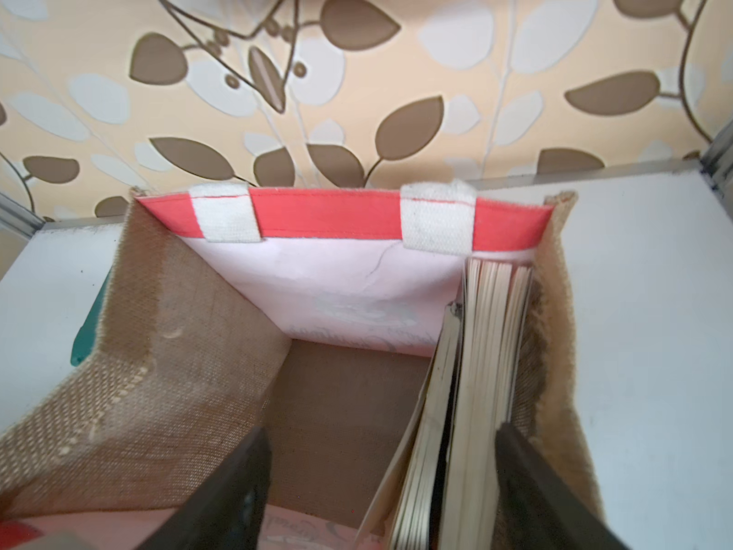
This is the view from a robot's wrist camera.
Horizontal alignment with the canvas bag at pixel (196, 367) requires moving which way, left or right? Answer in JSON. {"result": "left"}
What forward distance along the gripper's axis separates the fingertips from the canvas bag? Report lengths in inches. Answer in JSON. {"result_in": 3.8}
